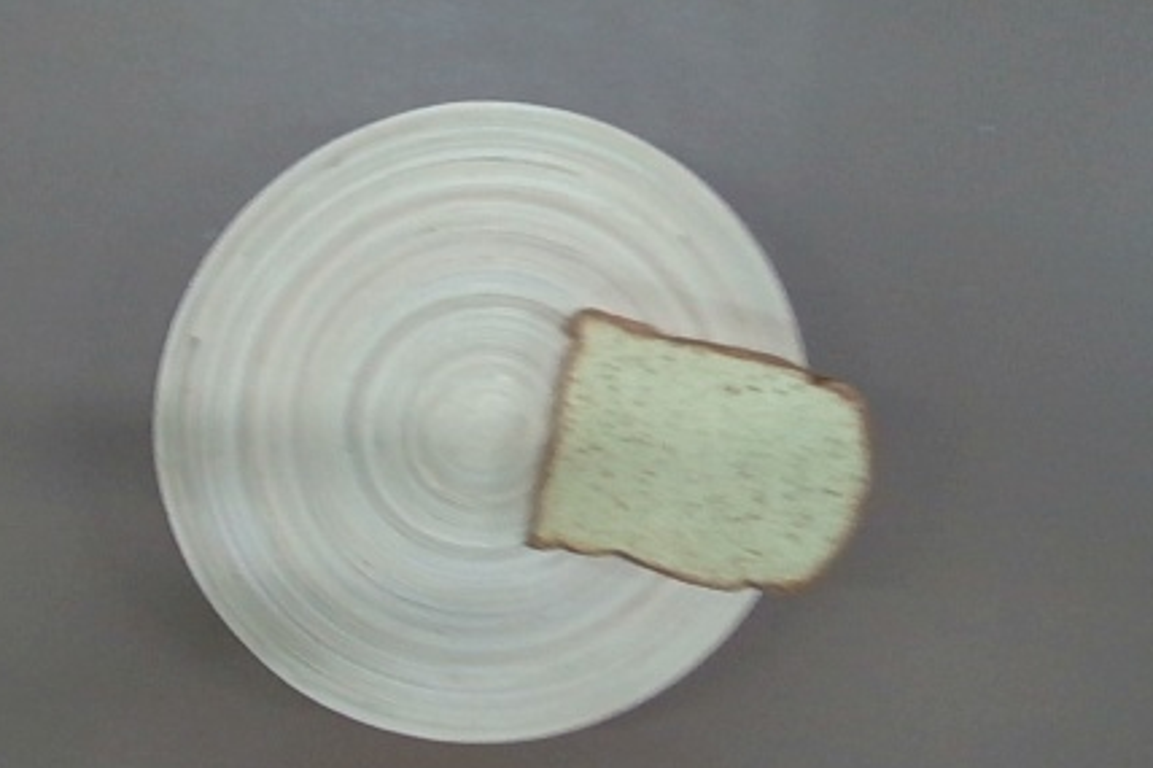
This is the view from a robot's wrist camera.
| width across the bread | 5.7 inches |
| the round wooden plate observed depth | 19.9 inches |
